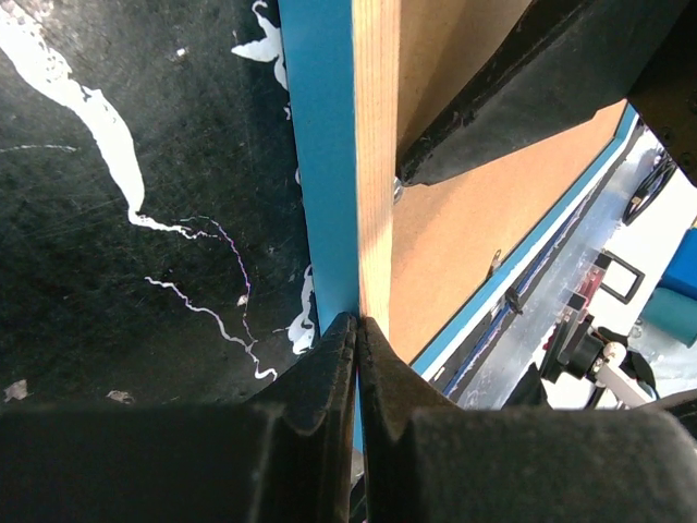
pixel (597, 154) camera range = 35.4 cm.
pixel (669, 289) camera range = 235.8 cm.
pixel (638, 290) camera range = 225.0 cm.
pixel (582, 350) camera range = 111.4 cm.
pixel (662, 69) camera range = 12.9 cm.
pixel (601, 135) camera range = 33.6 cm.
